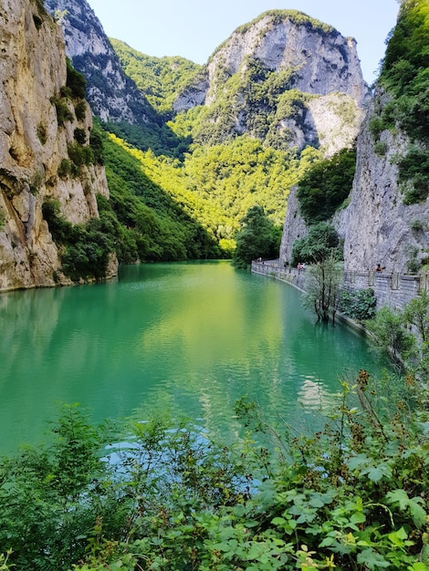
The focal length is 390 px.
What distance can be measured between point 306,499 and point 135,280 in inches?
1408

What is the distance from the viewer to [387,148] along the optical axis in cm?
2133

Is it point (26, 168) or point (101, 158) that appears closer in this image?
point (26, 168)

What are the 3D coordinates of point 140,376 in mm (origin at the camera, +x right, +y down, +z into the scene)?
(-2028, 2476, 10531)

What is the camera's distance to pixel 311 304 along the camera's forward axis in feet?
62.2

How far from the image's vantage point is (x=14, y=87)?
85.8 feet

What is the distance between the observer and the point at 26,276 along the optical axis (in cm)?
2802

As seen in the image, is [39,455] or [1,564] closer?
[1,564]

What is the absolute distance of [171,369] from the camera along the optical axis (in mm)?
11086

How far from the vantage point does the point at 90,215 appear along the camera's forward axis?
39594 mm

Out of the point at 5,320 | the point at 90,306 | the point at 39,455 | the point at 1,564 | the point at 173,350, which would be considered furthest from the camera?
the point at 90,306

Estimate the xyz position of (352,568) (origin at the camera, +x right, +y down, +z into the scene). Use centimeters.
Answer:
(71, 145, 197)

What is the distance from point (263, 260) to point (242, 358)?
47484 mm

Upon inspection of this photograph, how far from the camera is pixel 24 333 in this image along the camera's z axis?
49.8 ft

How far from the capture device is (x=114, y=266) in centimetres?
4138

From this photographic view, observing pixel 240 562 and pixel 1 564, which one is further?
pixel 1 564

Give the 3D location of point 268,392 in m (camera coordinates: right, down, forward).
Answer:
(1.32, 2.62, 9.42)

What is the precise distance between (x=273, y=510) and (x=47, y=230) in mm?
31468

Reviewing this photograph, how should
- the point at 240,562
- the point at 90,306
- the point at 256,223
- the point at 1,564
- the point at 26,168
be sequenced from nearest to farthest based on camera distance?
the point at 240,562
the point at 1,564
the point at 90,306
the point at 26,168
the point at 256,223

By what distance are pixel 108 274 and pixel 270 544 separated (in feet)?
125

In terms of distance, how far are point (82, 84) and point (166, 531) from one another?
147 ft

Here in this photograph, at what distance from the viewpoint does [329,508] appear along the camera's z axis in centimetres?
235

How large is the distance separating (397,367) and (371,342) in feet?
10.4
